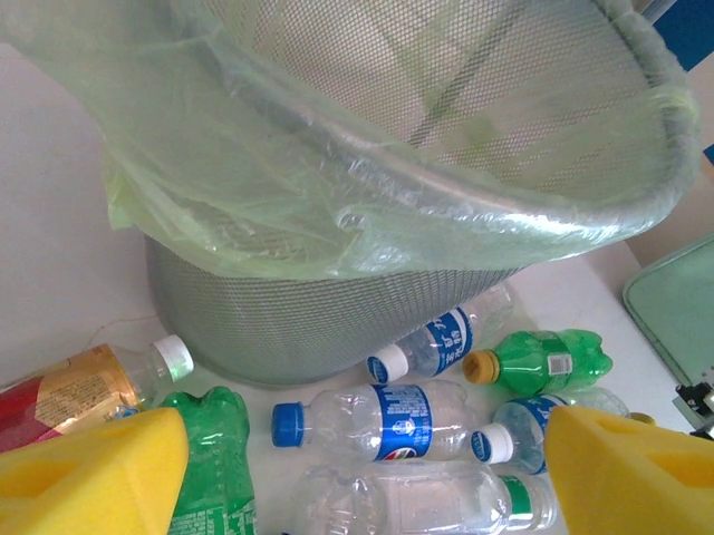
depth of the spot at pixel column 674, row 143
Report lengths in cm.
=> 18.5 cm
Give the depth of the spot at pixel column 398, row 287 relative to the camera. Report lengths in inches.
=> 6.8 in
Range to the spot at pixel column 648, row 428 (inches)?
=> 3.1 in
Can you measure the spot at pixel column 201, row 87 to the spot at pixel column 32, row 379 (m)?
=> 0.236 m
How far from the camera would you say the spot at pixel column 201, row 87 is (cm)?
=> 9.5 cm
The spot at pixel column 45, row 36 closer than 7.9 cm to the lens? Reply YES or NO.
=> NO
